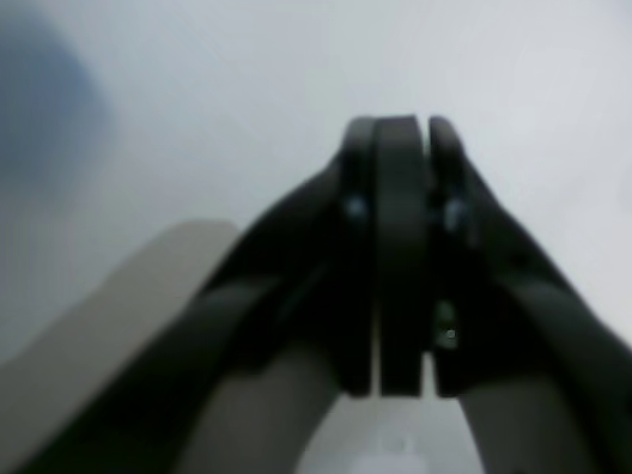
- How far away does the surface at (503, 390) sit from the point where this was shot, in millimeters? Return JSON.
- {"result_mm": 81}
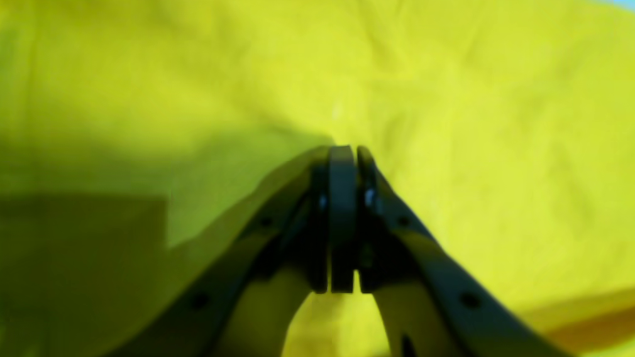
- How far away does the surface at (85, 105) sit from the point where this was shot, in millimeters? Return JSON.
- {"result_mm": 117}
